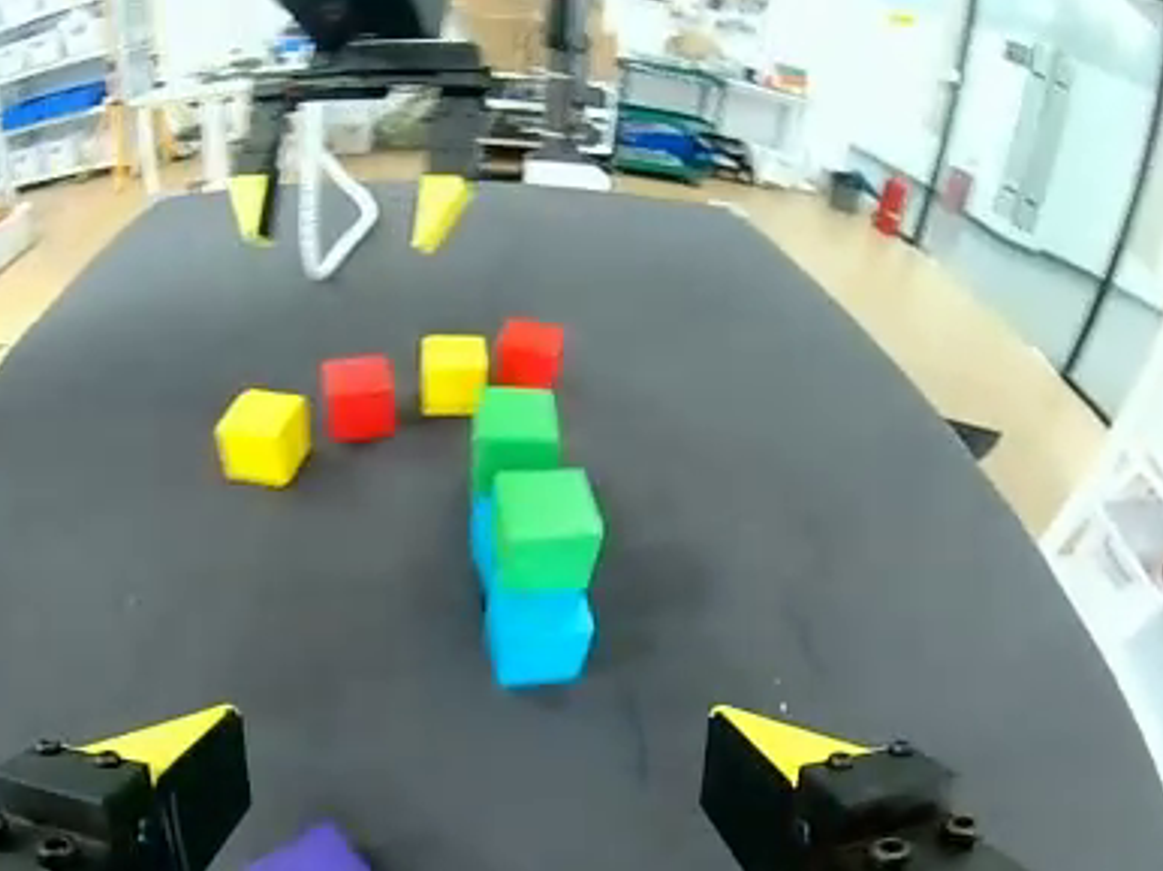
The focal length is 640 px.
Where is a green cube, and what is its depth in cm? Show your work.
Location: (549, 528)
Opposite edges: (548, 471), (548, 589)
Span in pixels = 589 - 471 = 118 px
Real span: about 3.8 cm
Depth = focal length * real span / span in pixels = 640 * 3.8 / 118 = 20.6 cm
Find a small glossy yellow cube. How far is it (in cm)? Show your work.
Location: (456, 363)
Opposite edges: (453, 336), (453, 414)
Span in pixels = 414 - 336 = 78 px
Real span: about 4.1 cm
Depth = focal length * real span / span in pixels = 640 * 4.1 / 78 = 33.6 cm
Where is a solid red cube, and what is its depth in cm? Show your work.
Location: (363, 411)
Opposite edges: (355, 356), (362, 438)
Span in pixels = sqrt((362 - 355)^2 + (438 - 356)^2) = 82 px
Real span: about 4.0 cm
Depth = focal length * real span / span in pixels = 640 * 4.0 / 82 = 31.2 cm
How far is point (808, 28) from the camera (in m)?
3.333
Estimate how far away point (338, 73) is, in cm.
27.3
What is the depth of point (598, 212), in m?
0.592
